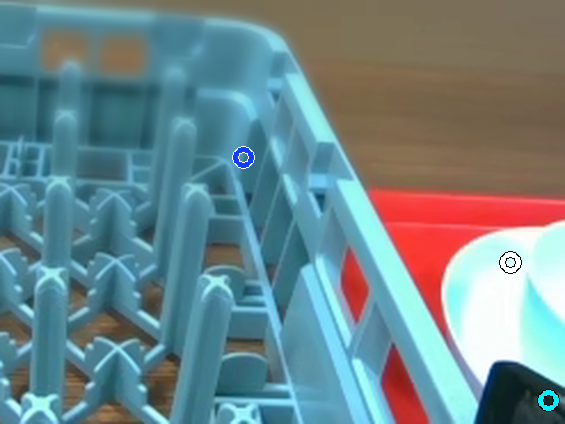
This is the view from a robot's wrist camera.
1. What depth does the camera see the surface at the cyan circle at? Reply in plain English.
I'd estimate 91 millimeters.
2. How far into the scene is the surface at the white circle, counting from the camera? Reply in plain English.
I'd say 423 millimeters.
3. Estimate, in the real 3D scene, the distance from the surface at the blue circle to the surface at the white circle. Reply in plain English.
Approximately 149 millimeters.
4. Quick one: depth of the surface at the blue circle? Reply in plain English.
423 millimeters or so.
